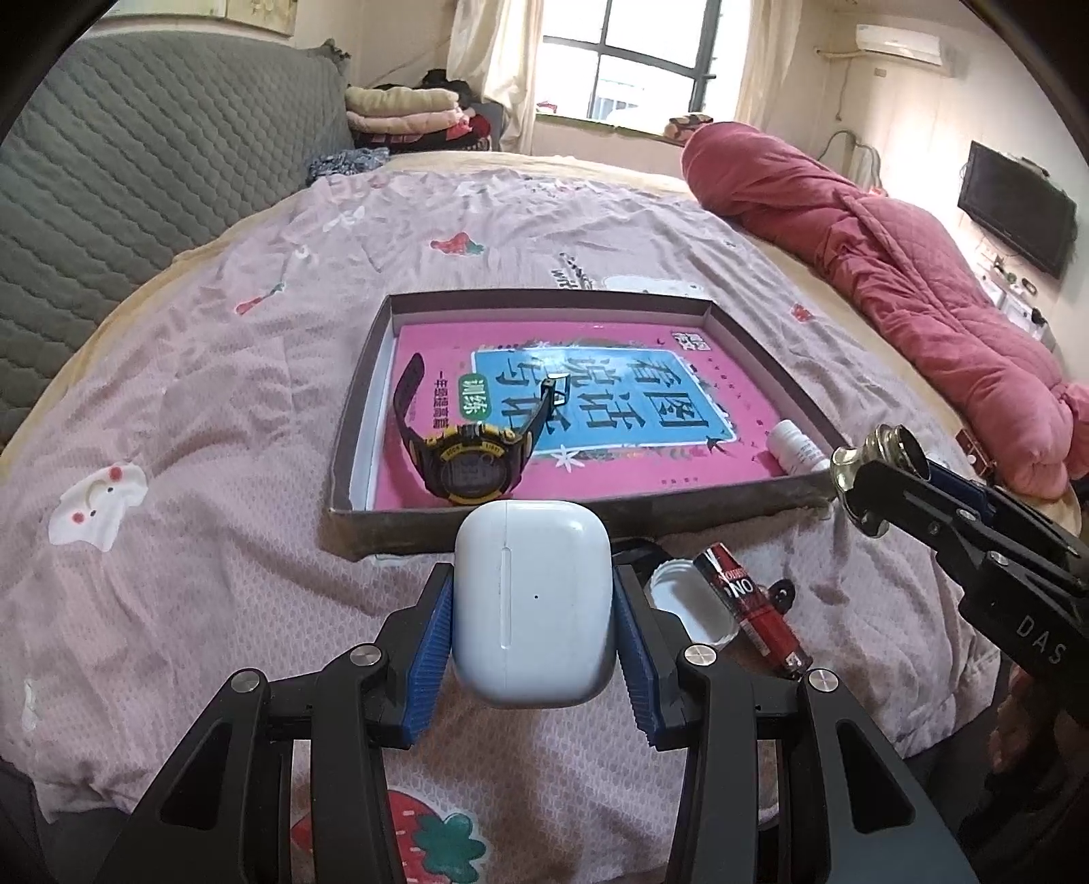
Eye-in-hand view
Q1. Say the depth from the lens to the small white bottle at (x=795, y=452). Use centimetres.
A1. 23 centimetres

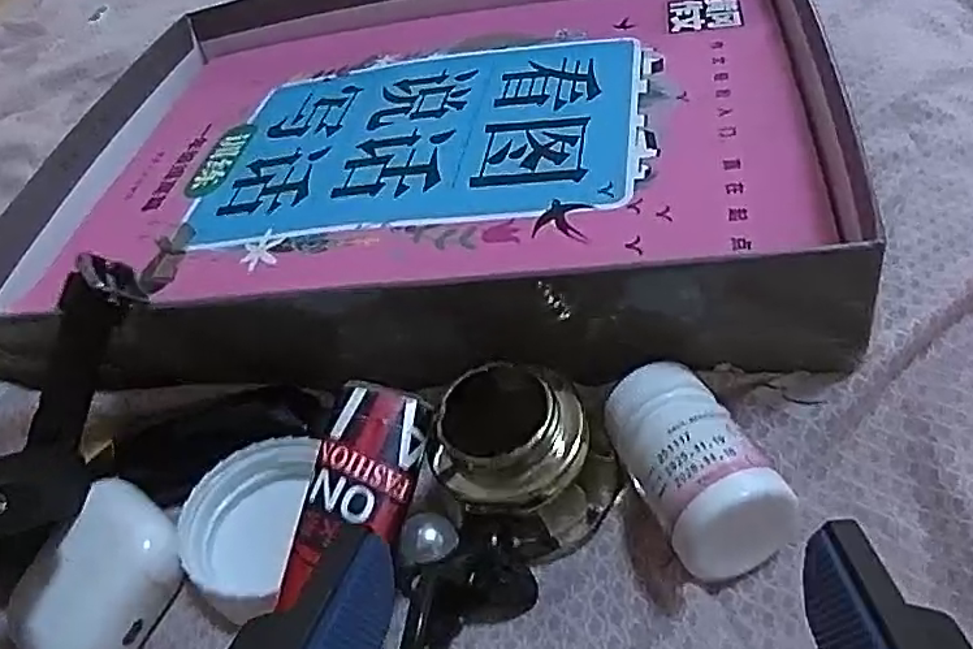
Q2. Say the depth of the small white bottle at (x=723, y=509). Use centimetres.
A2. 15 centimetres

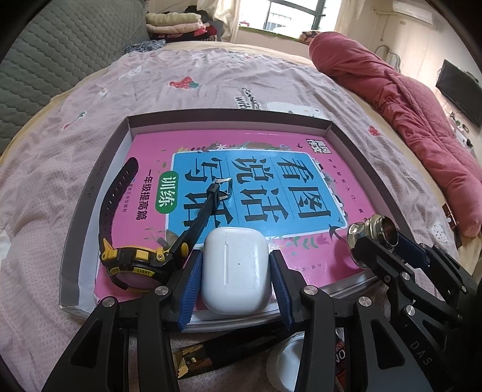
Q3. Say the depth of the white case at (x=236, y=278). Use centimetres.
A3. 10 centimetres

